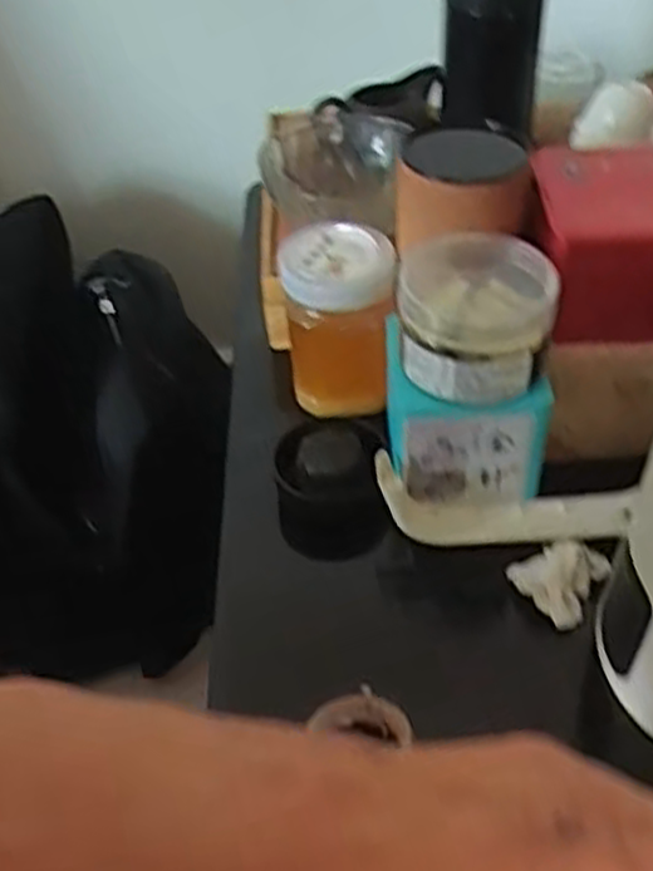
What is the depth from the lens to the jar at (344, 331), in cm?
61.4
